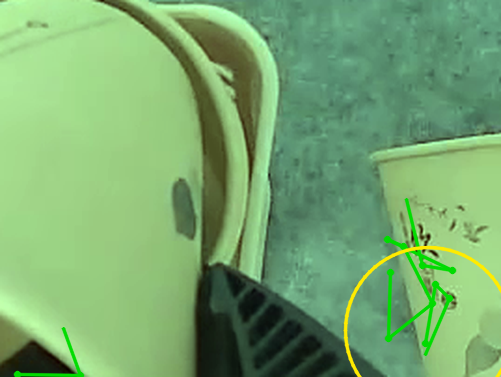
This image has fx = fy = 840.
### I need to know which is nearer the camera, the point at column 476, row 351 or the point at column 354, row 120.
the point at column 476, row 351

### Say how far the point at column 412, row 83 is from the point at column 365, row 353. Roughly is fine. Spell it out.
ten centimetres

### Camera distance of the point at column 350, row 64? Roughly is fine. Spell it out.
thirty-three centimetres

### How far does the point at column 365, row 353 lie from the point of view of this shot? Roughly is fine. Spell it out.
thirty-two centimetres

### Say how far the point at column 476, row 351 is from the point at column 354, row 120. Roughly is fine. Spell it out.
ten centimetres

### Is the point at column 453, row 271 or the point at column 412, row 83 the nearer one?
the point at column 453, row 271

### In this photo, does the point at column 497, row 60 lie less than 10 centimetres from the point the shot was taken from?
no

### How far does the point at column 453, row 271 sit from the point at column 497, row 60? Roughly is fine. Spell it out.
ten centimetres

